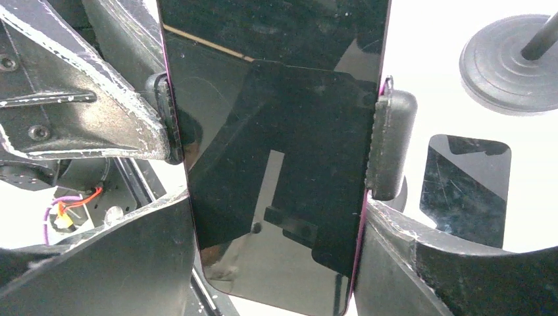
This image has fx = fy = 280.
Measured from the camera, pixel (297, 78) is 8.1 cm away.
Pixel (241, 26) has a depth from the camera of 7.7 cm.
In camera coordinates, pixel (495, 45) has a depth of 28.5 cm.
From the camera's viewpoint, the farther of pixel (362, 228) and pixel (452, 17) is pixel (452, 17).
The z-distance from the camera to pixel (99, 18) is 13.6 cm.
